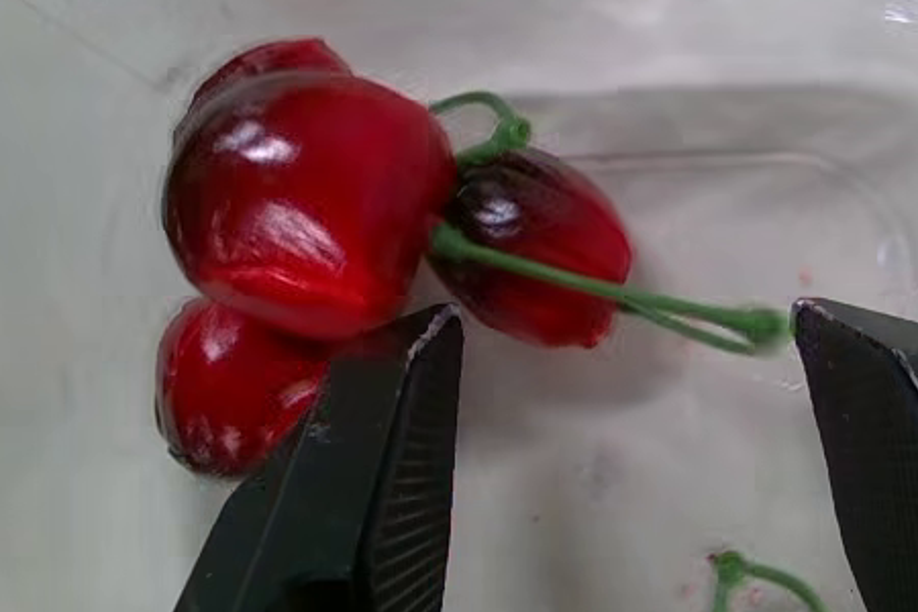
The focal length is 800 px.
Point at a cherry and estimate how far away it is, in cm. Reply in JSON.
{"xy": [311, 180], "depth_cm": 9.0}
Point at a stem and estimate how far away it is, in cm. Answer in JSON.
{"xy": [511, 135], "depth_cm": 12.4}
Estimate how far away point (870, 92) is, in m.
0.13
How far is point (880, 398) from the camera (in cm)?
7.8
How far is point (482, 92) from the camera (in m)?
0.13
